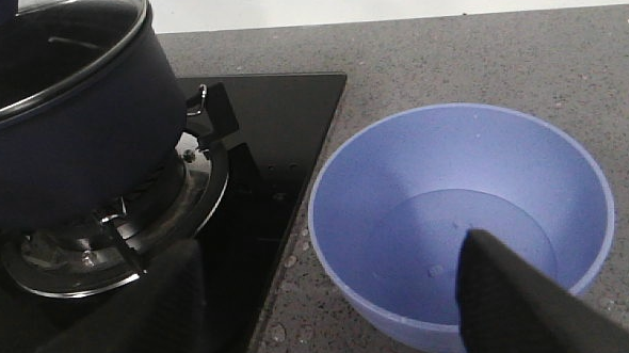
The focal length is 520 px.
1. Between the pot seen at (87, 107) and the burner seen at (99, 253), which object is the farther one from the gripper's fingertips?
the burner
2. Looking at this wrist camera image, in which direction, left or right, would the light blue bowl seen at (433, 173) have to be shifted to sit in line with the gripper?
left
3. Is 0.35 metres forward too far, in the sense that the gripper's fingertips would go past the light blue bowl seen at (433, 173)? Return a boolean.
true
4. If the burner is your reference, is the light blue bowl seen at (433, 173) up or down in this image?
up
